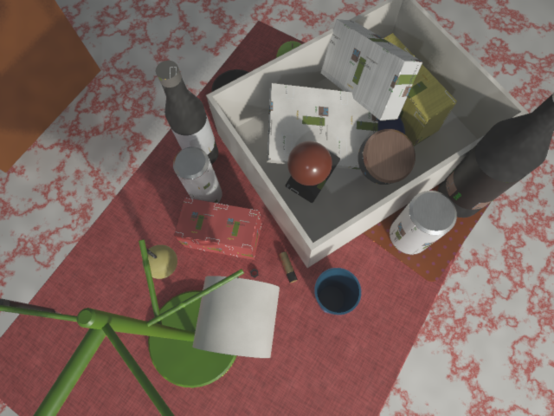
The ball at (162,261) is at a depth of 0.49 metres.
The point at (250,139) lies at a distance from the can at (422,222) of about 0.34 metres.
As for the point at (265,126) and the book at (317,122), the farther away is the point at (265,126).
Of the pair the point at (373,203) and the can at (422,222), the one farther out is the point at (373,203).
